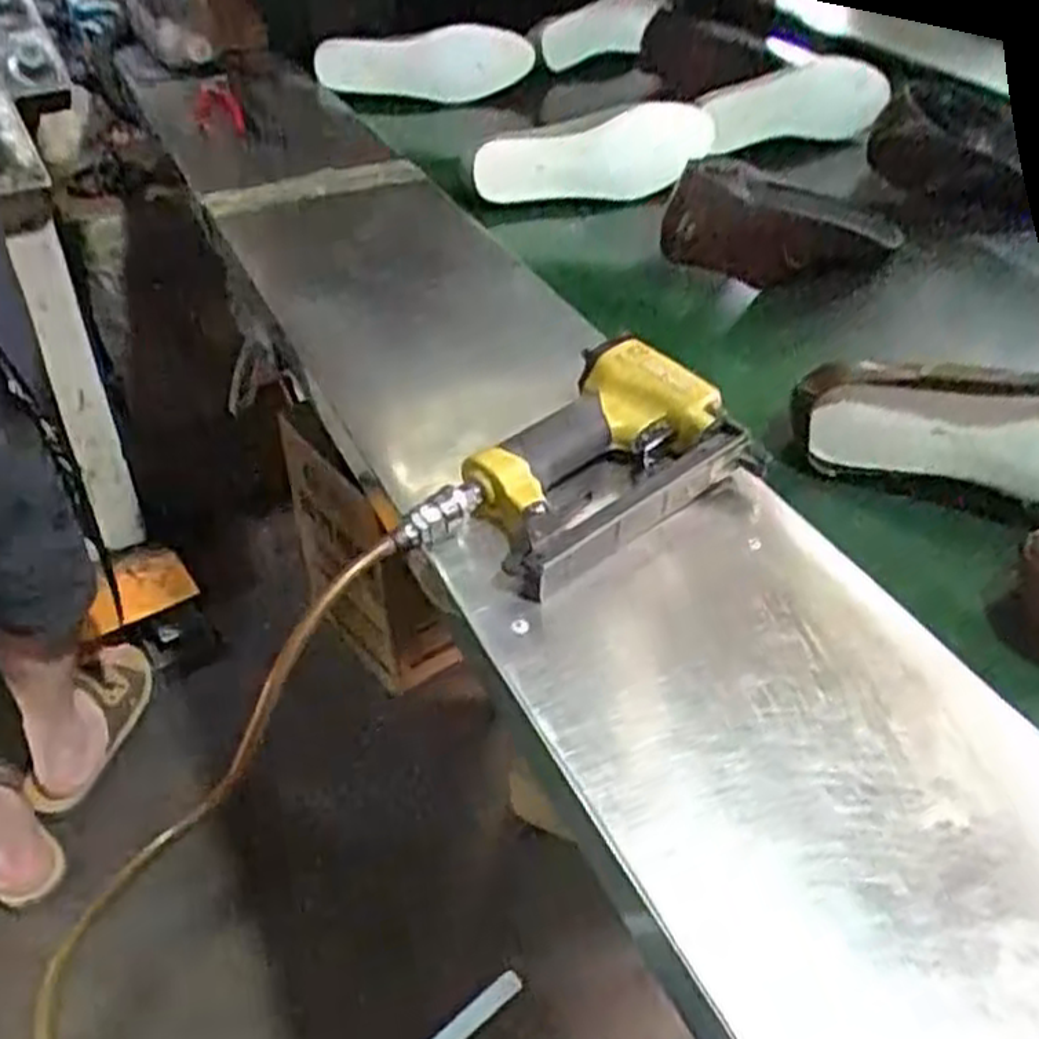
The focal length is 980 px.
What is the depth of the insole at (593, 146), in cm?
110.0
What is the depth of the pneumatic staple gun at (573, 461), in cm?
60.4
